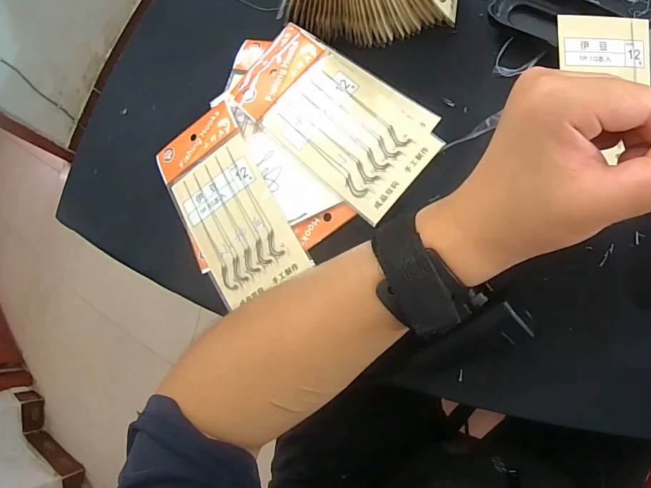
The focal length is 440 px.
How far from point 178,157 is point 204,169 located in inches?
1.05

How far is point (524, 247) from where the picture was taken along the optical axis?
18.1cm

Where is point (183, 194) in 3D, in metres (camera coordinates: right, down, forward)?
(-0.108, -0.032, 0.313)

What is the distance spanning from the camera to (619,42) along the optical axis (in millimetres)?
226

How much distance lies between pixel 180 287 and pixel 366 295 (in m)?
0.167

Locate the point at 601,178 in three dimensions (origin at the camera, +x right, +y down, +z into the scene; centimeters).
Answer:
(11.0, -2.6, 15.0)

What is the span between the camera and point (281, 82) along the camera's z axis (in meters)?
0.300

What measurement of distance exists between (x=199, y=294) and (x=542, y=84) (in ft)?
0.849

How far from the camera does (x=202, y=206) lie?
309 millimetres

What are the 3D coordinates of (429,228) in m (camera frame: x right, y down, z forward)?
(0.049, -0.007, 0.201)

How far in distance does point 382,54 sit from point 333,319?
19.6 centimetres

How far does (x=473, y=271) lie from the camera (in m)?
0.198

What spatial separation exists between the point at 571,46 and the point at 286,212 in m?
0.224

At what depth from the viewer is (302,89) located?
29.5 cm

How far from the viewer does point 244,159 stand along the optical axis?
0.996 ft

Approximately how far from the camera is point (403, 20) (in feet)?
0.933

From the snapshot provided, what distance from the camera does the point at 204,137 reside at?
312 millimetres
